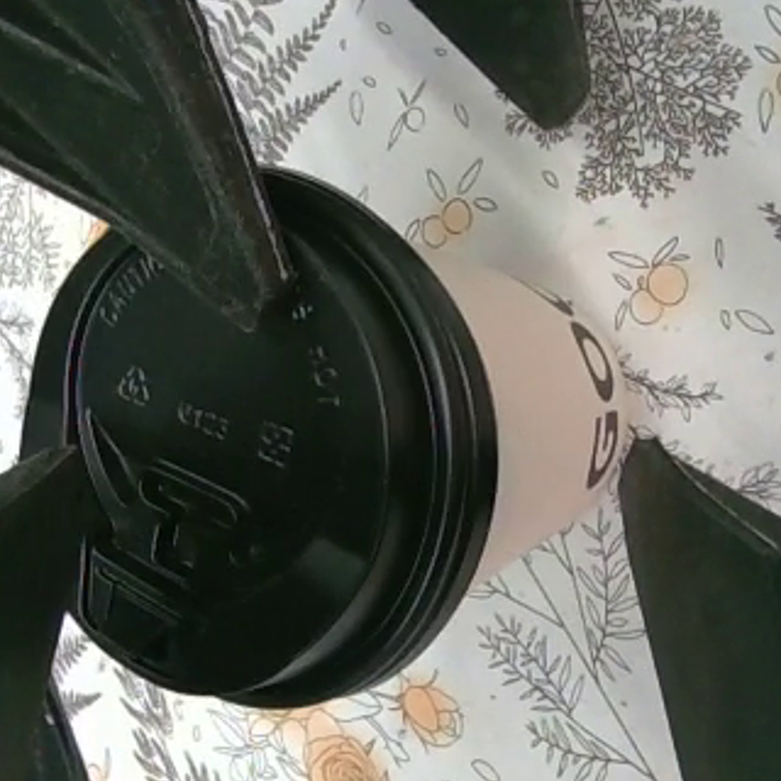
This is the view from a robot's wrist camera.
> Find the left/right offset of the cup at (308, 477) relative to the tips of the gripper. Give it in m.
0.006 to the left
